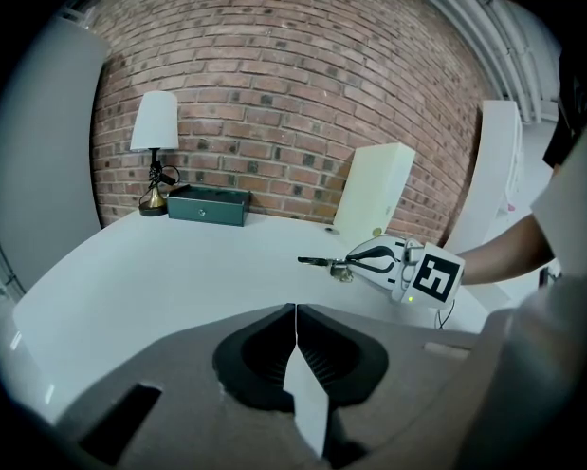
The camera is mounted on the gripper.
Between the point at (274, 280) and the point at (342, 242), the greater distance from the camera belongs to the point at (342, 242).
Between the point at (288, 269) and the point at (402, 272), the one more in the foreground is the point at (402, 272).
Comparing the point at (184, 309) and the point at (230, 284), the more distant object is the point at (230, 284).
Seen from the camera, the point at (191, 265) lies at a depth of 23.9 centimeters.
